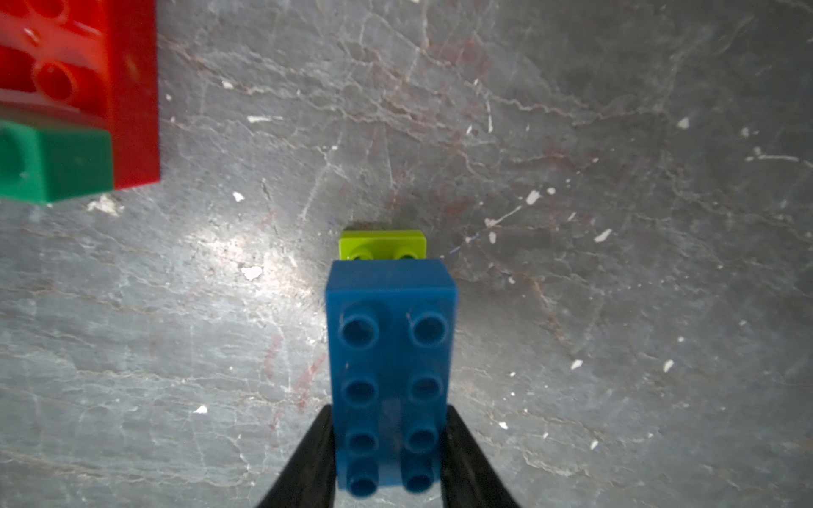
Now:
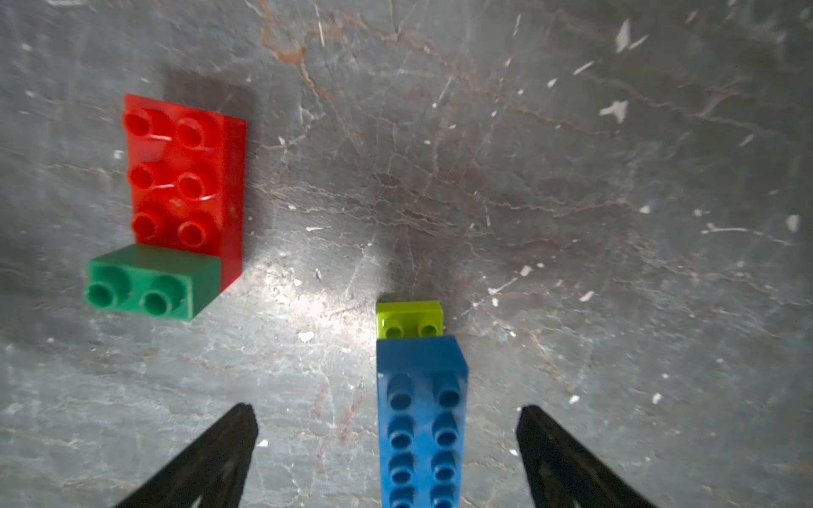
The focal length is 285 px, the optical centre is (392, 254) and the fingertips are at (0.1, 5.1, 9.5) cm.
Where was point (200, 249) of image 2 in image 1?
[70, 109]
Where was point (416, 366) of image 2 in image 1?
[385, 288]
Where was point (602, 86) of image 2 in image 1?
out of view
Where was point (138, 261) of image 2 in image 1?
out of view
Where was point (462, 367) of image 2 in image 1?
[448, 290]
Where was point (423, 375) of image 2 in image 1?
[394, 300]
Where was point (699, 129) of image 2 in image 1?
[763, 13]
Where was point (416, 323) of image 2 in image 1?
[391, 253]
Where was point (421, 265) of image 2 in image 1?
[402, 182]
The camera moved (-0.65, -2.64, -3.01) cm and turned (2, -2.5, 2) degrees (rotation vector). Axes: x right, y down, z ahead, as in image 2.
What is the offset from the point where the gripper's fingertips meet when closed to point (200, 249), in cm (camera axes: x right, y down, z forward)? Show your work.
Same point in image 1: (70, 109)
Lens distortion: small
Without the rotation = (70, 109) rotated by (-2, 2.5, -2) degrees = (97, 138)
Disparity in y = 138 - 249 = -111 px
Pixels from centre = 138 - 254 = -116 px
Depth = (focal length * move down - pixels from centre * move ahead) / disparity = (285 * (-2.64) - (-116) * (-3.01)) / (-111) = (-752.4 - 349.16) / (-111) = -1101.56 / (-111) = 9.9 cm
Right of the camera = (x - centre x) * depth / focal length = (200 - 392) * 9.9 / 285 = -6.7 cm
Down from the camera = (y - centre y) * depth / focal length = (249 - 254) * 9.9 / 285 = -0.2 cm
Offset = (right, down, depth) - fingertips = (-6.7, -0.2, 9.9) - (0.1, 5.1, 9.5) = (-6.8, -5.3, 0.4) cm
Between the fingers? no
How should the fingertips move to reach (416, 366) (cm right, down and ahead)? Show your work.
Same point in image 1: (385, 288)
Lens distortion: small, but non-square pixels can throw off triangulation
Estimated depth: about 9.8 cm
Right of the camera: about 0.8 cm
Down from the camera: about 3.6 cm
Offset = (right, down, depth) - fingertips = (0.8, 3.6, 9.8) - (0.1, 5.1, 9.5) = (0.7, -1.5, 0.3) cm
Between the fingers? maybe
